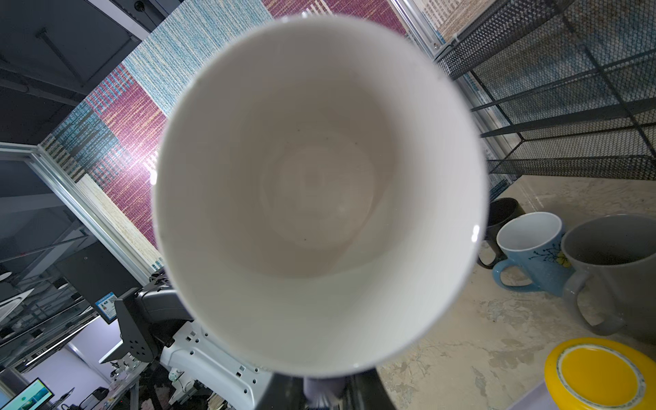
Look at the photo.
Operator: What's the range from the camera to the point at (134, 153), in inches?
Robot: 25.8 in.
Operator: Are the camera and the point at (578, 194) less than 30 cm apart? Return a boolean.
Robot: False
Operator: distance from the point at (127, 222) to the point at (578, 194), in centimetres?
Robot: 112.1 cm.
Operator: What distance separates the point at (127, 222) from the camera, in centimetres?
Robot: 67.6 cm.
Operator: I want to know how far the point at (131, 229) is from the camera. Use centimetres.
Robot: 67.9 cm.
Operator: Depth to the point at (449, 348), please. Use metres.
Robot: 0.410 m.
